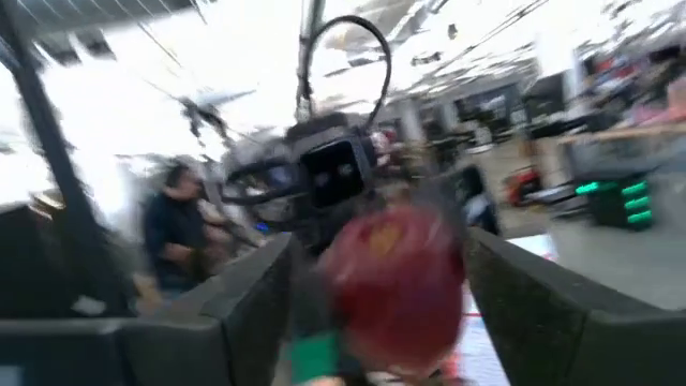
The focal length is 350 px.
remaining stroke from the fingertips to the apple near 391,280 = 28 millimeters
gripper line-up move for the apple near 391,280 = 10 millimeters to the right, 30 millimeters down
